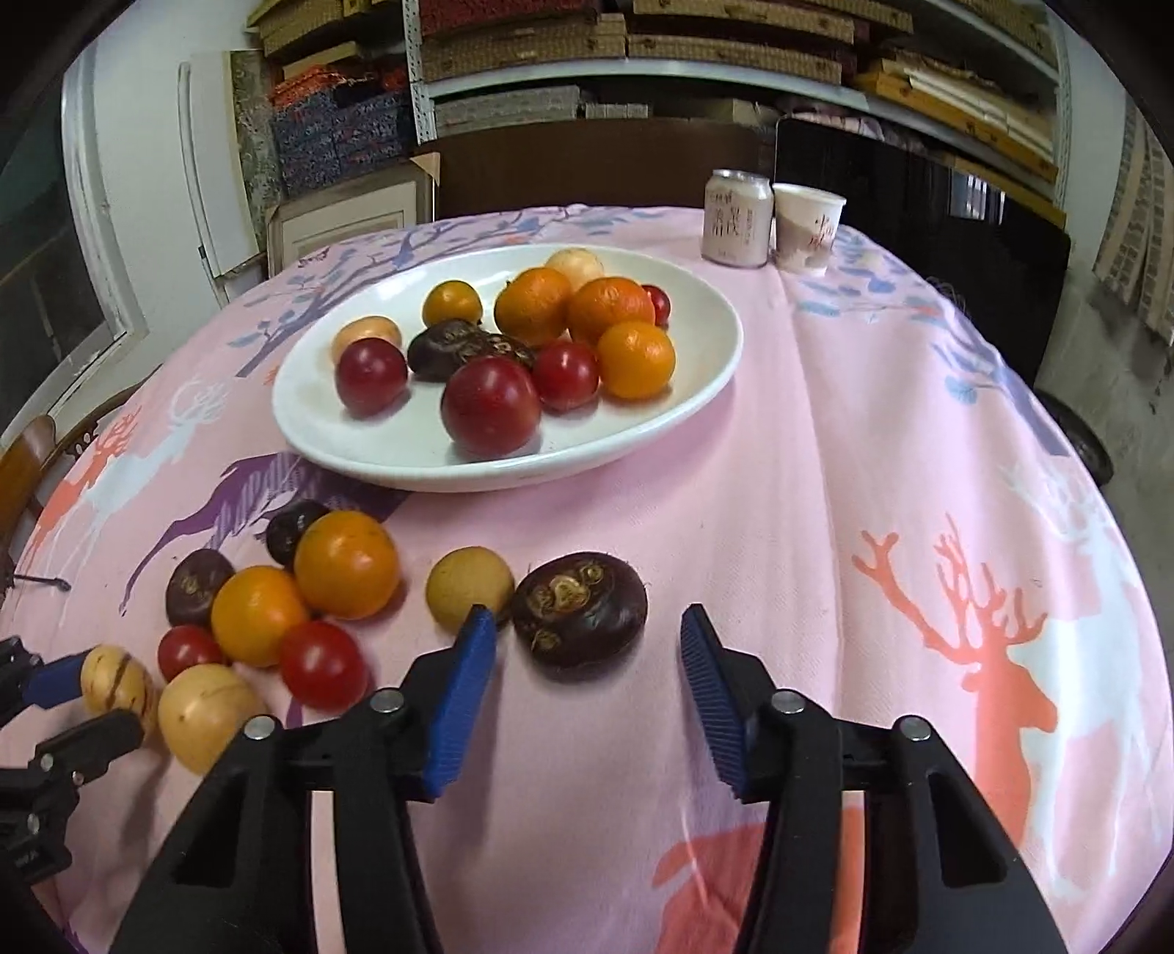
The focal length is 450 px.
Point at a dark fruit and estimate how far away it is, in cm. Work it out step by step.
Location: (580, 607)
Opposite edges: (514, 626), (645, 593)
Size in the image = sqrt((645 - 514)^2 + (626 - 593)^2) = 135 px
True size: about 3.9 cm
Distance from the camera = focal length * true size / size in the image = 450 * 3.9 / 135 = 13.0 cm
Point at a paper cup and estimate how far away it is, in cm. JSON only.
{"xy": [805, 213], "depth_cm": 31.2}
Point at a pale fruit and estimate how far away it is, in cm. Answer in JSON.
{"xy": [580, 266], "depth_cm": 27.6}
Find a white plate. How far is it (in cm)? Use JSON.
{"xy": [405, 448], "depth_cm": 19.3}
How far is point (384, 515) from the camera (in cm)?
17.8
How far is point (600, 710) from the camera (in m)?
0.122
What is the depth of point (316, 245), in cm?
102.1
